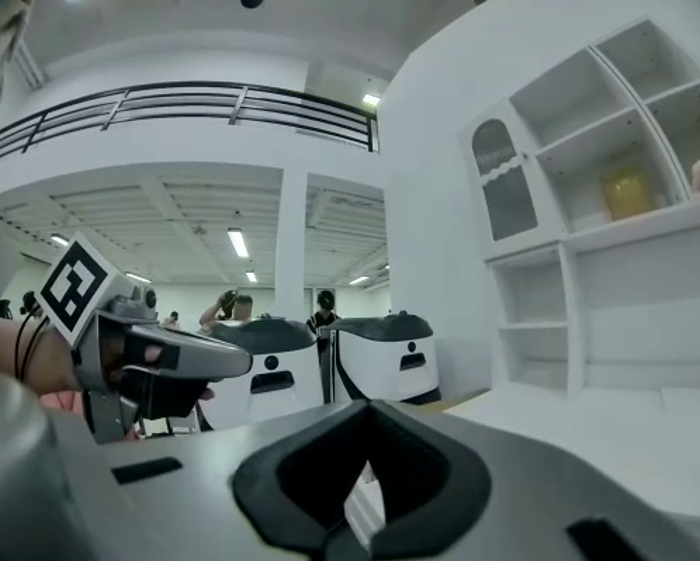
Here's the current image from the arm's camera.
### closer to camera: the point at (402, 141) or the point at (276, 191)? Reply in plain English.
That's the point at (402, 141).

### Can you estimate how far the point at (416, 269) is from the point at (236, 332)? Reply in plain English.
It's about 1.24 m.

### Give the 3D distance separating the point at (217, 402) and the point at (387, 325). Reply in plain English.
Somewhere around 0.78 m.

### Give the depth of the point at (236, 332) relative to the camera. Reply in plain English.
Depth: 0.71 m.

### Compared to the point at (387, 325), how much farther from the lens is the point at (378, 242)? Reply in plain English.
2.95 m.

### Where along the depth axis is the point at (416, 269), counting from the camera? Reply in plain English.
The camera is 1.52 m from the point at (416, 269).

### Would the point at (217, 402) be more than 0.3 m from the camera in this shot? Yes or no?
yes

